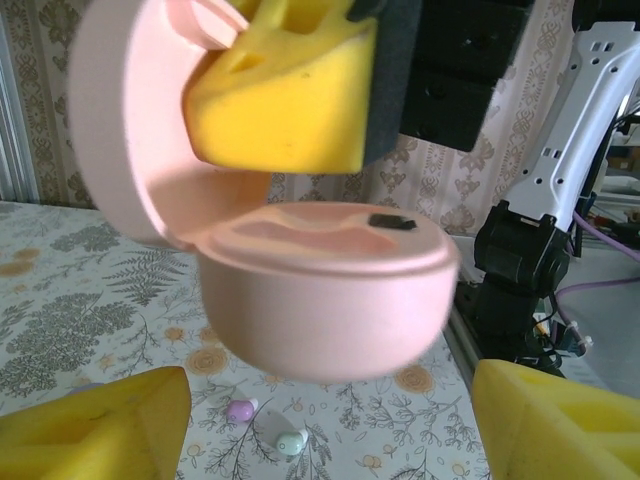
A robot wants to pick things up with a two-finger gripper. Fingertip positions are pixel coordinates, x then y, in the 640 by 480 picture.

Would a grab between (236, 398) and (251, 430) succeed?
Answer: Yes

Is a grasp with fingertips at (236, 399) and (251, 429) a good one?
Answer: Yes

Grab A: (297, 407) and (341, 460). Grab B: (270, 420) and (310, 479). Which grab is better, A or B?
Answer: B

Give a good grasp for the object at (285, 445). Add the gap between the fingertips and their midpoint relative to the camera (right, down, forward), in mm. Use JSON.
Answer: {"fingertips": [[281, 428], [305, 464]], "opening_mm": 36, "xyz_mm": [-23, 158, 298]}

